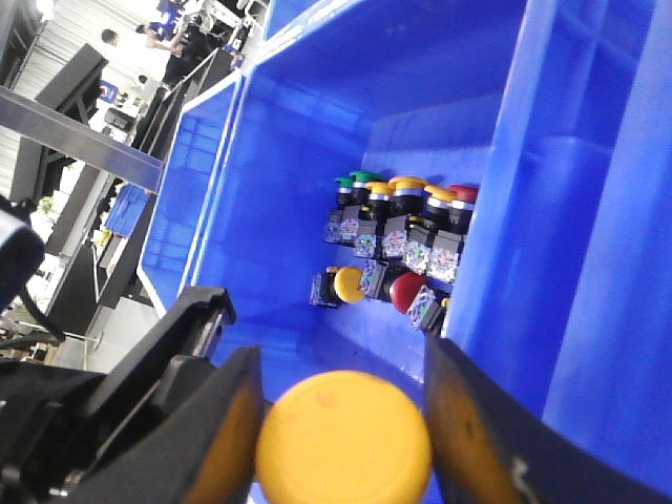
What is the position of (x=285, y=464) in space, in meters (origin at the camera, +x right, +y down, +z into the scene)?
(-0.010, 0.041, 0.094)

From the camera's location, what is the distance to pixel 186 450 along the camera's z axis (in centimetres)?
7.7

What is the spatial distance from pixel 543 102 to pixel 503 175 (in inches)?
1.01

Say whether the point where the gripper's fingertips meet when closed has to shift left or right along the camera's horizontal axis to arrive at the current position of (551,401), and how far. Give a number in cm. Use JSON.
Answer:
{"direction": "right", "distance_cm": 5.8}

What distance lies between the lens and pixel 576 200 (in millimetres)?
169

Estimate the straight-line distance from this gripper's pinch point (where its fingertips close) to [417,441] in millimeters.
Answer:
25

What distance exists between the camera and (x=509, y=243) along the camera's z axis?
0.16 metres

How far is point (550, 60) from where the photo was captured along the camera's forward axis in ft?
0.53

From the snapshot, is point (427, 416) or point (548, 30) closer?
point (427, 416)

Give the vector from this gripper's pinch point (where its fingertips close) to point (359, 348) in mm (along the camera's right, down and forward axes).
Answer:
(18, 72, 384)

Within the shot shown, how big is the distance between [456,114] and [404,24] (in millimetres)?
125

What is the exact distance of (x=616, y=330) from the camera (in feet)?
0.46

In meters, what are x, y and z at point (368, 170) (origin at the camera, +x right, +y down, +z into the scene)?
(0.030, -0.077, 0.560)

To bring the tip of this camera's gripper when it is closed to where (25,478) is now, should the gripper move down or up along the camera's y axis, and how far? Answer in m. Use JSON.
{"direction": "down", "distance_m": 0.029}

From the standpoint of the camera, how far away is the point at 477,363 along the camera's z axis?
99 mm

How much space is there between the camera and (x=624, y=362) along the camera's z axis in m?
0.14

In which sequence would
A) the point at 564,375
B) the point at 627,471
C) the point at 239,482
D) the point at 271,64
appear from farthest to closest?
1. the point at 271,64
2. the point at 564,375
3. the point at 239,482
4. the point at 627,471

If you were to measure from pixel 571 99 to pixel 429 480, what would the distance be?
0.12 metres

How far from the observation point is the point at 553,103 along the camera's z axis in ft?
0.54

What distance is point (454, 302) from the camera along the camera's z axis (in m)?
0.17

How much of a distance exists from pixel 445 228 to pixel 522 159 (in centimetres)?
22.5

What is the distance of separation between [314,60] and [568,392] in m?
0.37

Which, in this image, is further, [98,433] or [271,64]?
[271,64]

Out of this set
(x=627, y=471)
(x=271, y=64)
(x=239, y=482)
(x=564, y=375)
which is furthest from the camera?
(x=271, y=64)

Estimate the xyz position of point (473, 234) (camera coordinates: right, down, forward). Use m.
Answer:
(0.044, -0.002, 0.170)

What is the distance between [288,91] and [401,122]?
0.12m

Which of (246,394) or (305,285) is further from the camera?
(305,285)
